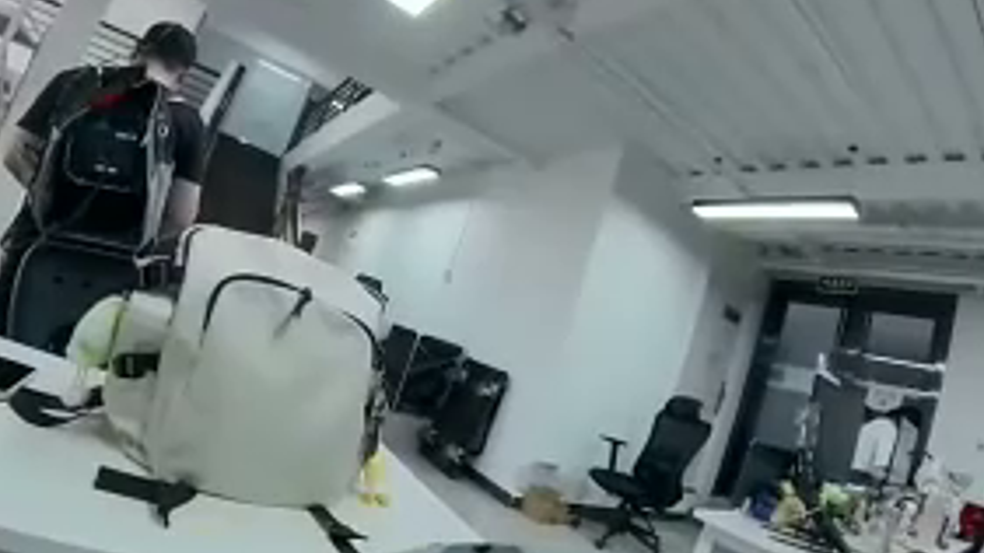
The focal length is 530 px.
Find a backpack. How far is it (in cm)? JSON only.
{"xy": [106, 166], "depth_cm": 113.1}
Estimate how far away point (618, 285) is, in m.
3.901
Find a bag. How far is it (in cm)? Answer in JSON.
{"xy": [239, 390], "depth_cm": 58.3}
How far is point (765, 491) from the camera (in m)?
1.630
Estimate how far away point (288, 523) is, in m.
0.578
